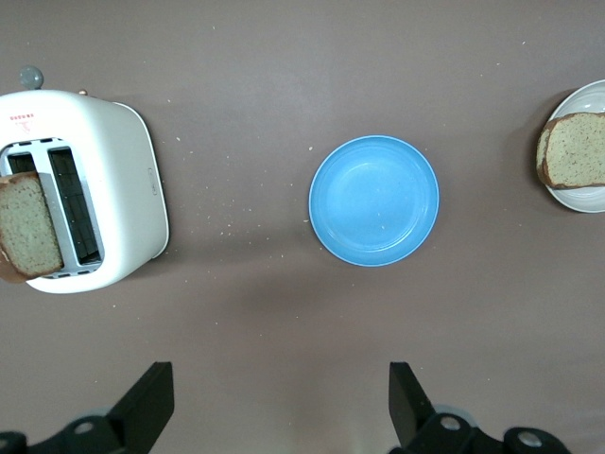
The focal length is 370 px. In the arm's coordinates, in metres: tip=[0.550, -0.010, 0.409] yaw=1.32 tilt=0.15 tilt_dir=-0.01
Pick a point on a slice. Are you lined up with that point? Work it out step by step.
Slice: pixel (30, 254)
Going straight down, the gripper lands at: (289, 209)
Gap right in the image ≈ -0.257 m
Gap up in the image ≈ -0.003 m
Image right, in the arm's axes = (cos(yaw), sin(yaw)) = (cos(1.32), sin(1.32)) = (0.248, 0.969)
Image up, in the arm's axes = (-sin(yaw), cos(yaw)) = (-0.969, 0.248)
Move = gap right × image right + gap up × image up = -0.257 × (0.248, 0.969) + (-0.003) × (-0.969, 0.248) = (-0.061, -0.250) m
Target = tip + move = (0.550, -0.010) + (-0.061, -0.250) = (0.489, -0.260) m
Length of the move = √((-0.061)² + (-0.250)²) = 0.257 m
Lined up (within 0.02 m)? 0.257 ≥ 0.02, so no
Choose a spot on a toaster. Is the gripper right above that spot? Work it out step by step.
Toaster: pixel (87, 146)
Going straight down, the gripper lands at: (289, 209)
Gap right in the image ≈ -0.208 m
Gap up in the image ≈ 0.103 m
Image right, in the arm's axes = (cos(yaw), sin(yaw)) = (cos(1.32), sin(1.32)) = (0.248, 0.969)
Image up, in the arm's axes = (-sin(yaw), cos(yaw)) = (-0.969, 0.248)
Move = gap right × image right + gap up × image up = -0.208 × (0.248, 0.969) + 0.103 × (-0.969, 0.248) = (-0.151, -0.176) m
Target = tip + move = (0.550, -0.010) + (-0.151, -0.176) = (0.399, -0.186) m
Length of the move = √((-0.151)² + (-0.176)²) = 0.232 m
Lined up (within 0.02 m)? 0.232 ≥ 0.02, so no
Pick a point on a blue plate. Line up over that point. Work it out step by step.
Blue plate: pixel (374, 189)
Going straight down, the gripper lands at: (289, 209)
Gap right in the image ≈ 0.133 m
Gap up in the image ≈ 0.028 m
Image right, in the arm's axes = (cos(yaw), sin(yaw)) = (cos(1.32), sin(1.32)) = (0.248, 0.969)
Image up, in the arm's axes = (-sin(yaw), cos(yaw)) = (-0.969, 0.248)
Move = gap right × image right + gap up × image up = 0.133 × (0.248, 0.969) + 0.028 × (-0.969, 0.248) = (0.006, 0.136) m
Target = tip + move = (0.550, -0.010) + (0.006, 0.136) = (0.556, 0.126) m
Length of the move = √(0.006² + 0.136²) = 0.136 m
Lined up before the move (within 0.02 m)? 0.136 ≥ 0.02, so no
